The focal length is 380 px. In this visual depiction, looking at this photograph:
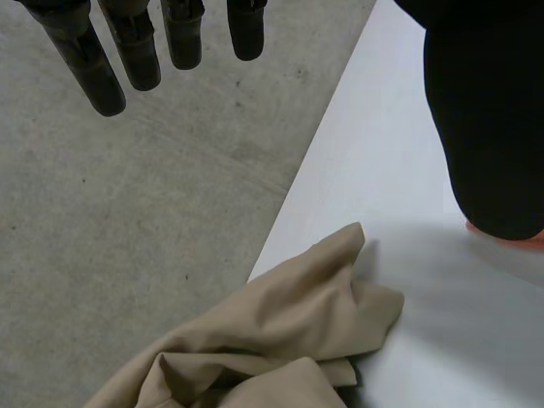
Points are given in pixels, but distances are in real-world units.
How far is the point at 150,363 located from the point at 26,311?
1.546 ft

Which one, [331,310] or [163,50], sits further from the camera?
[163,50]

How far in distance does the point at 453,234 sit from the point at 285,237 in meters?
0.337

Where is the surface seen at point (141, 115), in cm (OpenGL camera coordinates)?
(-21.7, 14.6, -62.1)

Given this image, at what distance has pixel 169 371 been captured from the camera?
220mm

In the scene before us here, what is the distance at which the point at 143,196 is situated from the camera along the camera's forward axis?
0.623 metres

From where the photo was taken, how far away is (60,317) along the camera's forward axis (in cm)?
58.5

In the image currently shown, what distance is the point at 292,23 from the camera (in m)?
0.703

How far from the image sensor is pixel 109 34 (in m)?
0.603

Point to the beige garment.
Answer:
[276, 353]

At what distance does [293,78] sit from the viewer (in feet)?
2.309

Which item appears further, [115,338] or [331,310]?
[115,338]

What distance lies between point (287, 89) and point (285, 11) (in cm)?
14.6

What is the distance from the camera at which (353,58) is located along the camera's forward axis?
2.347ft

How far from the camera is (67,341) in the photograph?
23.15 inches

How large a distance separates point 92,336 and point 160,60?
468mm

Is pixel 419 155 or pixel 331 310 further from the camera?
pixel 419 155

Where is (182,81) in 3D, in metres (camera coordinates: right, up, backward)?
(-0.153, 0.209, -0.642)
